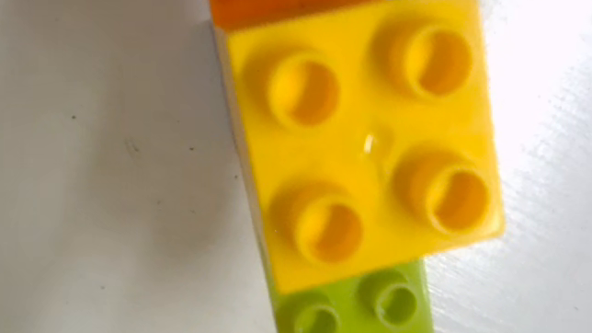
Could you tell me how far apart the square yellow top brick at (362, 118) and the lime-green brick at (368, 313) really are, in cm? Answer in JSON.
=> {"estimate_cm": 4}
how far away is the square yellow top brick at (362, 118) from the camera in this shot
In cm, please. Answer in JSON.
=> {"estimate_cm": 9}
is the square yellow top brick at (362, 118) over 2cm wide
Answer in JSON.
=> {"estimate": true}
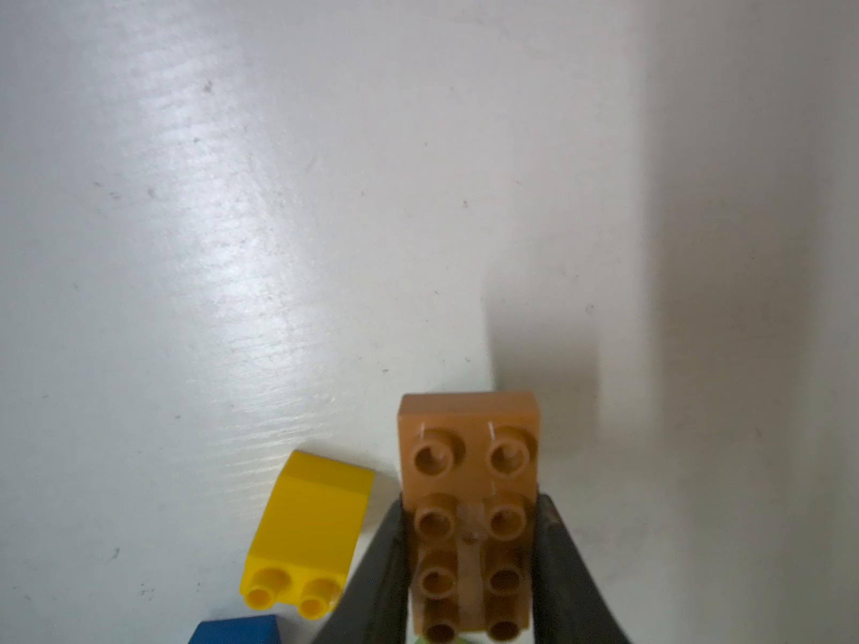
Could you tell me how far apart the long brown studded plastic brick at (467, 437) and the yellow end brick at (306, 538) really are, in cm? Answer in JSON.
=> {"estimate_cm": 8}
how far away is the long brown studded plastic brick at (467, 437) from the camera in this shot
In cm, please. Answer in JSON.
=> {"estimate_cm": 8}
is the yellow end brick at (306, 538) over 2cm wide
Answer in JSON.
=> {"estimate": true}
